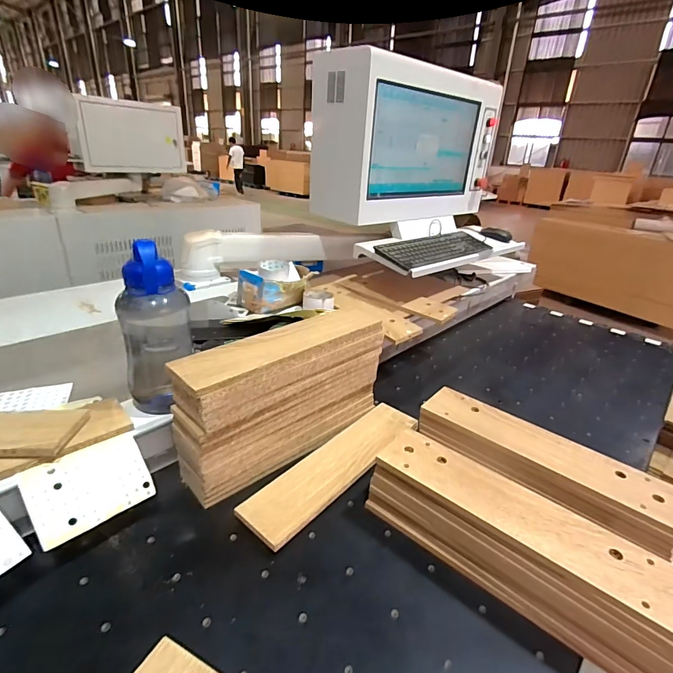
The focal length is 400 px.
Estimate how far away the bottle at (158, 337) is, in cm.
59.0
